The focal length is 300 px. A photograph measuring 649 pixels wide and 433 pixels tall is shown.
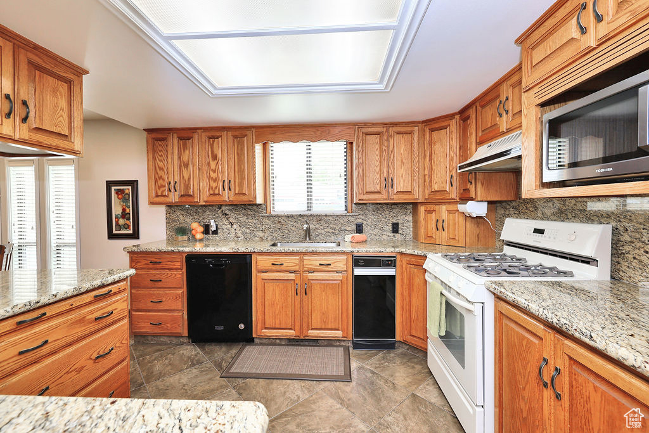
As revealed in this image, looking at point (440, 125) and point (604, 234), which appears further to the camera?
point (440, 125)

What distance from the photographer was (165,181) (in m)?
3.23

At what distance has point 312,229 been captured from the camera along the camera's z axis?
3410 mm

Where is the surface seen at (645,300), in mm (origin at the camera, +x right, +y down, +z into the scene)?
(1328, 346, 1222)

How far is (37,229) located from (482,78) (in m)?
4.82

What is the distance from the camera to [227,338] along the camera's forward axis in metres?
2.85

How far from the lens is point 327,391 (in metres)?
2.12

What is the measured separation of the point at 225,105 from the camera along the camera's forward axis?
2.56 meters

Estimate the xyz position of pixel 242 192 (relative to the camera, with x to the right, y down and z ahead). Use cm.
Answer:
(-88, -26, 318)

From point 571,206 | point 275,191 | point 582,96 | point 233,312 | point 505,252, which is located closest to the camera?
point 582,96

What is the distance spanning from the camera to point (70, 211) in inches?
139

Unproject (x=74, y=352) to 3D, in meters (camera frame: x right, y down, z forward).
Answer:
(-1.24, 0.68, 1.46)

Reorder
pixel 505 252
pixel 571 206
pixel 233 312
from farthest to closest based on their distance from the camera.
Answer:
1. pixel 233 312
2. pixel 505 252
3. pixel 571 206

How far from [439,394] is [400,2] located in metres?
2.42

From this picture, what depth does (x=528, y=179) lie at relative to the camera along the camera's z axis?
5.32 ft

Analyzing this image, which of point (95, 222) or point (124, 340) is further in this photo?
point (95, 222)

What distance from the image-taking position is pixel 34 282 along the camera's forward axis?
1574 millimetres

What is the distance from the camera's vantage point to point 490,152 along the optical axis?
204 centimetres

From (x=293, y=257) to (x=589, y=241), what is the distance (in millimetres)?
2117

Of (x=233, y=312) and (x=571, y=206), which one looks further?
(x=233, y=312)

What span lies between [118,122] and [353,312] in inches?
137

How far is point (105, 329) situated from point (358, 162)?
2448 mm

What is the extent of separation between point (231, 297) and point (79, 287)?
144 centimetres
